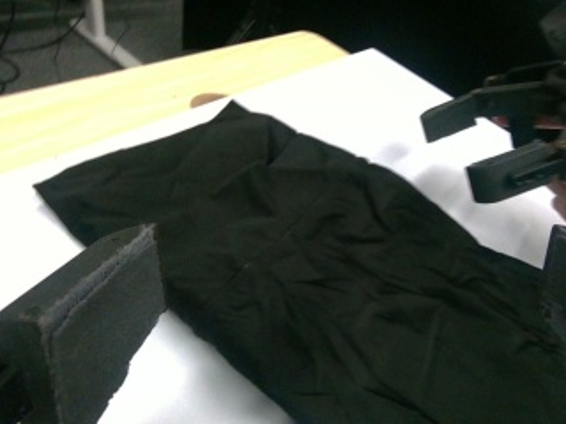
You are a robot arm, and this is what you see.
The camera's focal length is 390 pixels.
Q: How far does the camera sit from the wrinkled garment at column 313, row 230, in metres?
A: 0.227 m.
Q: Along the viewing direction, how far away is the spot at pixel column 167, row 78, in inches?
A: 14.6 in.
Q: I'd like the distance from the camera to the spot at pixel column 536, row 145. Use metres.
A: 0.182 m.
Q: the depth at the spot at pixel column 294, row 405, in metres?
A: 0.156 m.
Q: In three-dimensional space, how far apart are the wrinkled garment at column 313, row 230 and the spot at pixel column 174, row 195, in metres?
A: 0.085 m.
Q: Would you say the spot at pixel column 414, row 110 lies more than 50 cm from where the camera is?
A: No.
